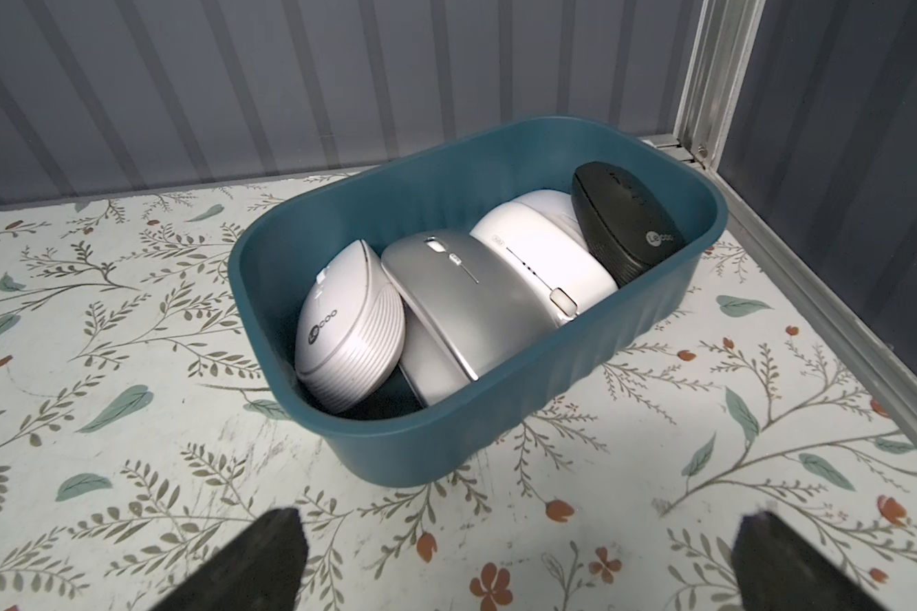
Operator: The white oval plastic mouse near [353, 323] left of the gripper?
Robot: yes
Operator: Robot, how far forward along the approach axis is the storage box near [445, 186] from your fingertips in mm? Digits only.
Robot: 236
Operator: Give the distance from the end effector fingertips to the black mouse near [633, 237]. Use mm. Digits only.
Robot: 190
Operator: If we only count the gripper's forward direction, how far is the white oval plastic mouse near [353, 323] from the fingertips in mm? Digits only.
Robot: 116
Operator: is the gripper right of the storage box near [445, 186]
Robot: yes
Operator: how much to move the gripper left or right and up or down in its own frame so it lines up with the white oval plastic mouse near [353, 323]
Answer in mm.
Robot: 80 left, 26 down
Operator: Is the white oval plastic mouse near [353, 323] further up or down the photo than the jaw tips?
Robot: up
